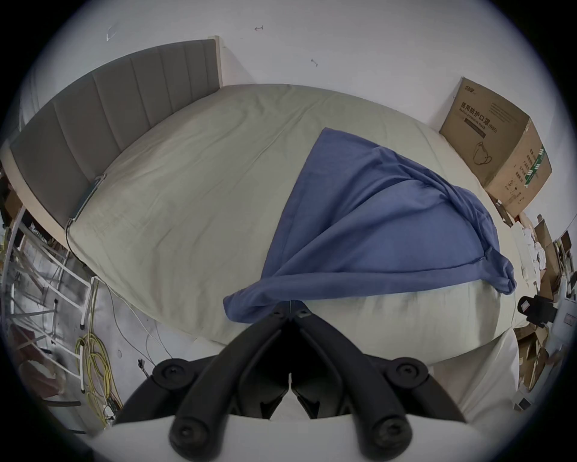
camera proximity pixel x=236, y=234 vs pixel x=267, y=308: pixel x=267, y=308
true distance pixel x=236, y=234 to pixel x=284, y=163: 17 cm
pixel x=303, y=126 depth value: 40 cm
